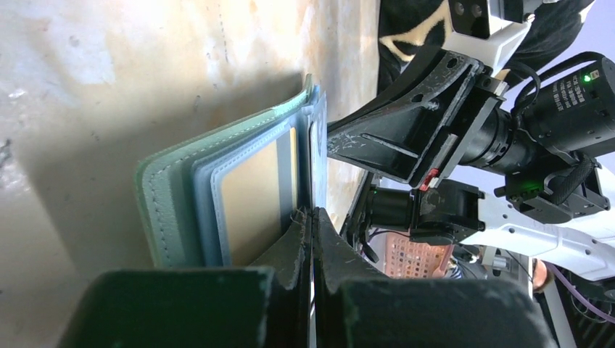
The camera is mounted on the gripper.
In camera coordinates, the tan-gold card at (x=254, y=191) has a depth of 11 cm.
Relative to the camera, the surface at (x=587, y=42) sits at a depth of 53 cm.
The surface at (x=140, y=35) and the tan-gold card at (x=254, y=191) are 6 cm apart.
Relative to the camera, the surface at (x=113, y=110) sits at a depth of 9 cm.
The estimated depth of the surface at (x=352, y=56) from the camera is 33 cm.
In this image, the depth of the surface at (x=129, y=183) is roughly 9 cm.
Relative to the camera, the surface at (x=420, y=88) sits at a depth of 22 cm.
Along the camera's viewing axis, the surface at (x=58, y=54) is 7 cm out.
